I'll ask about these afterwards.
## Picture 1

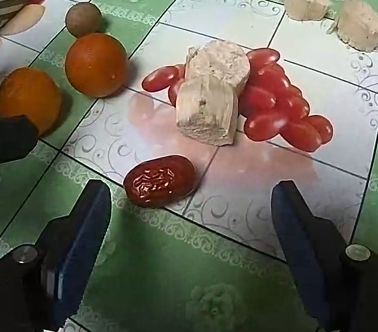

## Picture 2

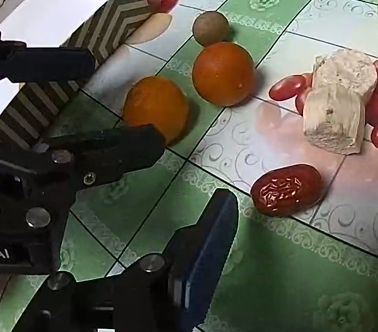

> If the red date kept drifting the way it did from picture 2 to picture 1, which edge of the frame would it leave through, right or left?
left
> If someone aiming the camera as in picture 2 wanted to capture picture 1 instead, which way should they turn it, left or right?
right
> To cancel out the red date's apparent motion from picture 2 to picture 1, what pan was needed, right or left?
left
